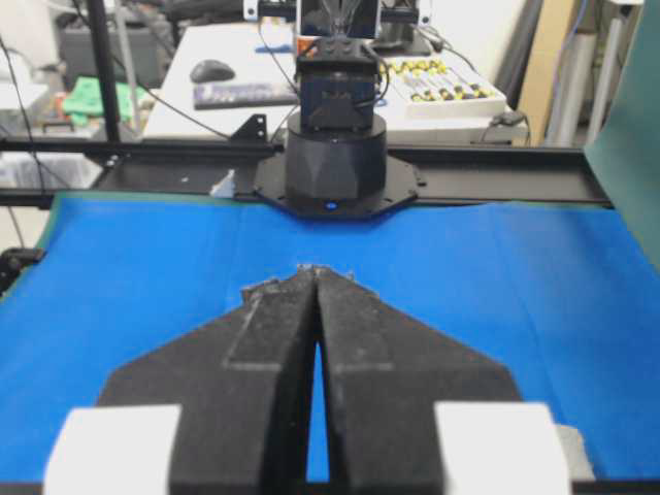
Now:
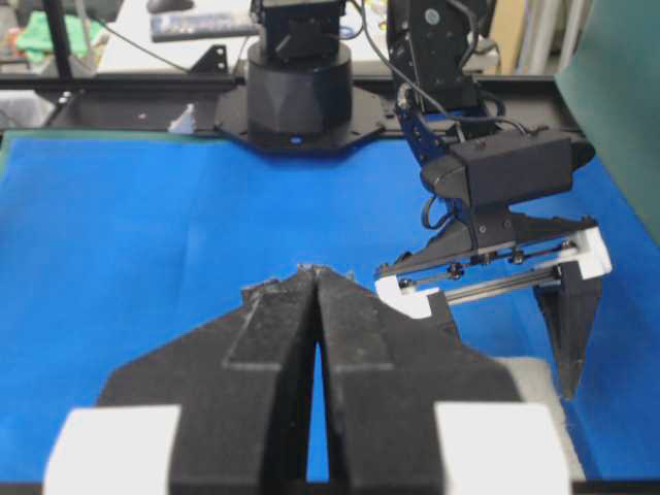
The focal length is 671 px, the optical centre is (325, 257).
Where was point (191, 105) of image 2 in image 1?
[232, 171]
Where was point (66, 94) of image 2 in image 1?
[114, 157]
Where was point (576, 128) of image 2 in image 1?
[605, 200]
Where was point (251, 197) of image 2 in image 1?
[287, 259]
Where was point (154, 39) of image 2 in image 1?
[196, 107]
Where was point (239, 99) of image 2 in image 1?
[278, 165]
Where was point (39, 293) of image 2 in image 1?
[83, 346]
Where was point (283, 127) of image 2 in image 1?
[319, 193]
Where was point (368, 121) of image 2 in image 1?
[401, 188]
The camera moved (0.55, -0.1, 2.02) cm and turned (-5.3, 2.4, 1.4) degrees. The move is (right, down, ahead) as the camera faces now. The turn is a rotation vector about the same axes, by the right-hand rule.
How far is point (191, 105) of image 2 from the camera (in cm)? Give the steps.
Match in image 1: (232, 171)
Lens distortion: small
With the camera's turn undone = (232, 171) rotated by (5.3, -2.4, -1.4) degrees = (198, 109)
Disparity in x = 198 - 191 = 7 px, too small to triangulate
Depth ~ 85.2 cm
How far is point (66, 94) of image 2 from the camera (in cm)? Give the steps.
Match in image 1: (114, 157)
Lens distortion: small
With the camera's turn undone = (114, 157) rotated by (5.3, -2.4, -1.4) degrees = (75, 96)
Disparity in x = 75 - 66 = 9 px, too small to triangulate
Depth ~ 90.8 cm
